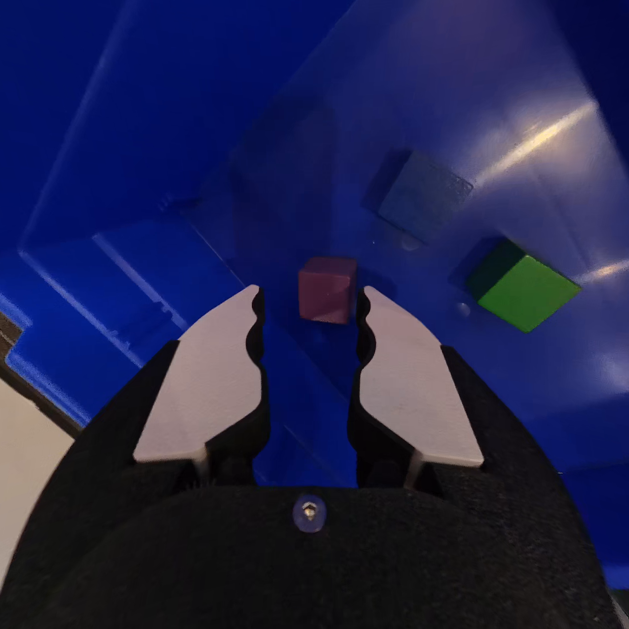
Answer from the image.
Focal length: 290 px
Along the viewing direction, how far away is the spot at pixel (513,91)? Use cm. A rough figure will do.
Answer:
Roughly 11 centimetres from the viewpoint.
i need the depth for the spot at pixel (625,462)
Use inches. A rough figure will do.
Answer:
Approximately 7 inches.
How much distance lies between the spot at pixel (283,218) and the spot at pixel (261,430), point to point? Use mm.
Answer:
Best guess: 110 millimetres.
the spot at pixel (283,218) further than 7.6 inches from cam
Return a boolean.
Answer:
false
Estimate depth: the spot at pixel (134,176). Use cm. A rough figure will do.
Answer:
11 centimetres.
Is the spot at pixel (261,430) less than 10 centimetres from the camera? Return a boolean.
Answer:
true
